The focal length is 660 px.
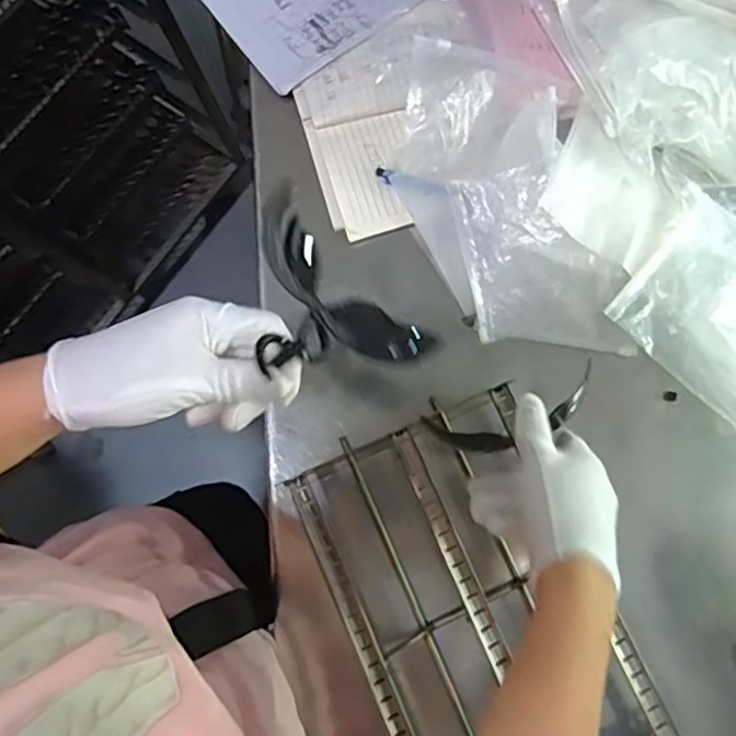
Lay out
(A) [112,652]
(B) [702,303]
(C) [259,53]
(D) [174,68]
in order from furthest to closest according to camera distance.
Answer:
(D) [174,68] → (C) [259,53] → (B) [702,303] → (A) [112,652]

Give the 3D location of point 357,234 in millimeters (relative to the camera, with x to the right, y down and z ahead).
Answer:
(-9, -125, 595)

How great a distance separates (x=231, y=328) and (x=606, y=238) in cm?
34.6

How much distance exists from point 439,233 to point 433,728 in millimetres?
428

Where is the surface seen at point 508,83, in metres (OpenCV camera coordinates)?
(0.128, -0.260, 0.568)

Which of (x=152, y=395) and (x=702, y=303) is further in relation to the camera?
(x=702, y=303)

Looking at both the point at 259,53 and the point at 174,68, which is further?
the point at 174,68

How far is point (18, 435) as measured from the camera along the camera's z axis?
1.214 feet

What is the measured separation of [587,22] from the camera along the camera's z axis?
53.0 centimetres

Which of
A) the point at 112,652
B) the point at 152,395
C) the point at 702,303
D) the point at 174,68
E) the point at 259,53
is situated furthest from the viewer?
the point at 174,68

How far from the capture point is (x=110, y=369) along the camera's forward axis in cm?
35.1

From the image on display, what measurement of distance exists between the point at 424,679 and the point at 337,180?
0.456m

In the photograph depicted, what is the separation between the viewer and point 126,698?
31.4 centimetres

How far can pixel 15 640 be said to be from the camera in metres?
0.288

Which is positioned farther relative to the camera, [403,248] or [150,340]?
[403,248]

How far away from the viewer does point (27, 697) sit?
0.911 ft

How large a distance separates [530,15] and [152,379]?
490 mm

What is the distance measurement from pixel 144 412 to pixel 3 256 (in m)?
0.855

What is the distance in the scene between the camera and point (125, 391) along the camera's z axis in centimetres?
34.8

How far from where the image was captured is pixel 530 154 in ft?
1.808

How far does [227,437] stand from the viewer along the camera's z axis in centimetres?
141.6

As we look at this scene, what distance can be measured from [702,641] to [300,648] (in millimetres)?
339

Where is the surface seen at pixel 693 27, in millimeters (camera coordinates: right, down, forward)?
(274, -287, 514)
